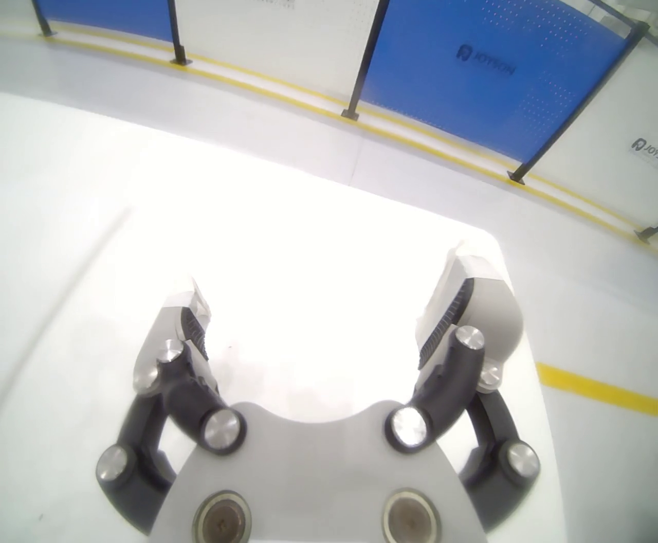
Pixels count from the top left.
Question: Distance of pixel column 224, row 515 from the lens?
Answer: Around 0.04 m.

Question: What's the length of the vector from pixel column 224, row 515 to pixel column 414, row 241?
Answer: Around 0.37 m.

Question: Tell me how far into the scene pixel column 230, row 130 sits, measured from the camera.
Answer: Around 1.50 m.

Question: Report the depth value at pixel column 151, row 29.
Answer: Around 1.72 m.

Question: Could you estimate how much farther pixel column 304, row 20 is from the camera than pixel column 414, row 241?
Answer: Around 1.15 m.

